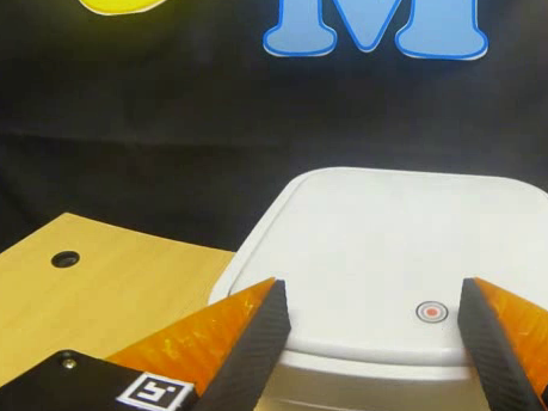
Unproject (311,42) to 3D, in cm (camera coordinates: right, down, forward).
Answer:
(4.5, -26.2, 50.1)

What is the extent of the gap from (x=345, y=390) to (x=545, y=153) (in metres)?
0.547

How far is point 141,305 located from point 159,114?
34.7 centimetres

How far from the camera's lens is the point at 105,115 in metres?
0.639

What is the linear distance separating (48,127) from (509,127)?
0.853m

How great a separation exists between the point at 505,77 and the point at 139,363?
0.576 metres

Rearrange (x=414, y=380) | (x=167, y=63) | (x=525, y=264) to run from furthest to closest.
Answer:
(x=167, y=63) → (x=525, y=264) → (x=414, y=380)

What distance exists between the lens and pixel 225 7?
1.668 feet

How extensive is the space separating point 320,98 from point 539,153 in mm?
363

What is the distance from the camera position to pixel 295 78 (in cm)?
53.8

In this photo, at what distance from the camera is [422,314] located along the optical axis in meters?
0.161

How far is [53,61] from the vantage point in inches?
23.95

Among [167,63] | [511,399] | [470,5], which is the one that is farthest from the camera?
[167,63]

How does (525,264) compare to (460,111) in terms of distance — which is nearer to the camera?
(525,264)

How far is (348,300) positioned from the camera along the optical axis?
17.7 centimetres

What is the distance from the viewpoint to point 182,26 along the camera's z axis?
1.762ft

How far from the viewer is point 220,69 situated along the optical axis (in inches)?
22.05

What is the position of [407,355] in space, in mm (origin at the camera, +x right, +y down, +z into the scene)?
(50, 74, 143)

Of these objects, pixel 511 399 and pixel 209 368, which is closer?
pixel 511 399

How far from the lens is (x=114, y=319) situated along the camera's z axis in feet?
1.568

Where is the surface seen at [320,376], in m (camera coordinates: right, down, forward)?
(0.015, 0.085, 0.152)

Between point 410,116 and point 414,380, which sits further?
point 410,116
